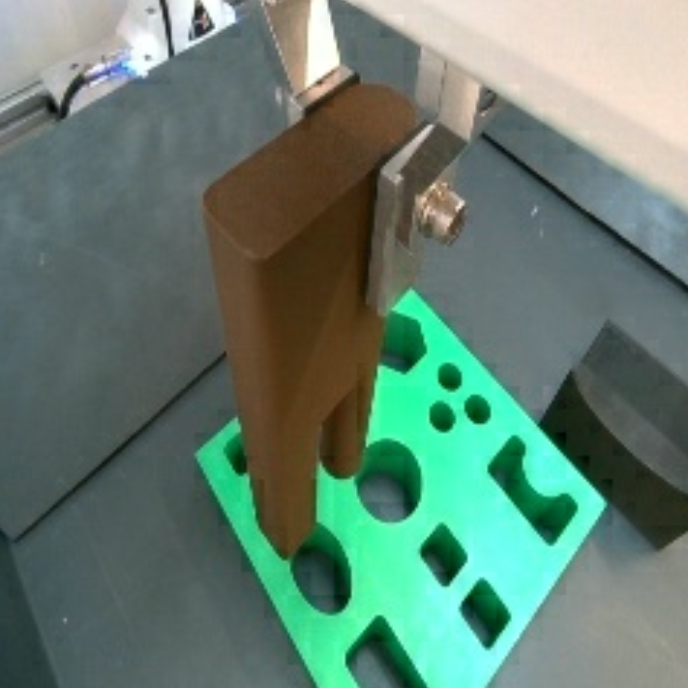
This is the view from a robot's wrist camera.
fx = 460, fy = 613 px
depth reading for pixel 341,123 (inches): 5.0
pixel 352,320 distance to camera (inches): 5.8
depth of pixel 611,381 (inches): 17.8
